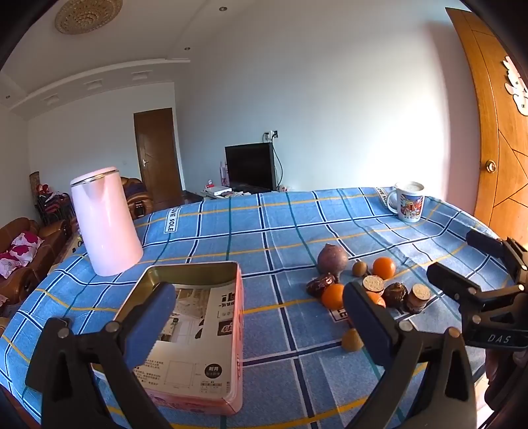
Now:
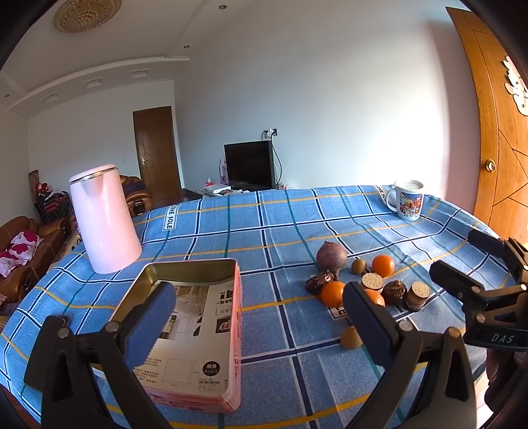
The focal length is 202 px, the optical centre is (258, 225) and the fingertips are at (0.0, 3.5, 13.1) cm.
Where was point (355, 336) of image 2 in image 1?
[357, 339]
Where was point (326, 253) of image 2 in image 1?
[327, 256]
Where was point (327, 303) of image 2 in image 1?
[329, 305]
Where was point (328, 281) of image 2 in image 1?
[329, 284]
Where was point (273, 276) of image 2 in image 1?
[275, 279]
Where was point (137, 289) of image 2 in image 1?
[139, 291]
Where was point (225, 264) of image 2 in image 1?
[227, 267]
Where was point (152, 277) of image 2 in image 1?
[153, 279]
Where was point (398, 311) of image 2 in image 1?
[399, 313]
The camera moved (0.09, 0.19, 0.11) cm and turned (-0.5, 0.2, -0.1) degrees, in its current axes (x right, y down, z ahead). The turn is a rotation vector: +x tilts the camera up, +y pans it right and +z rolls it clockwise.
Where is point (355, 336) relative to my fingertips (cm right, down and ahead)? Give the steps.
Same point in image 1: (357, 339)
Lens distortion: too large to triangulate
Depth by eye ≈ 16.5 cm
Right of the camera ≈ 9.9 cm
Down from the camera ≈ 11.3 cm
Offset = (right, down, depth) - fingertips = (9.9, 11.3, 16.5) - (0.0, 3.5, 13.1) = (9.9, 7.8, 3.4) cm
Would the fingertips close on that exact spot? no
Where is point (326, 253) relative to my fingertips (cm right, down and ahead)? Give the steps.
Same point in image 1: (327, 256)
Lens distortion: small
With the camera's turn undone = (327, 256) rotated by (0.5, -0.2, 0.1) degrees = (326, 254)
Shift in y = 254 - 253 = 1 px, too small to triangulate
Depth by eye ≈ 28.5 cm
Right of the camera ≈ 10.1 cm
Down from the camera ≈ 4.1 cm
Offset = (right, down, depth) - fingertips = (10.1, 4.1, 28.5) - (0.0, 3.5, 13.1) = (10.1, 0.6, 15.4) cm
Would the fingertips close on that exact spot? no
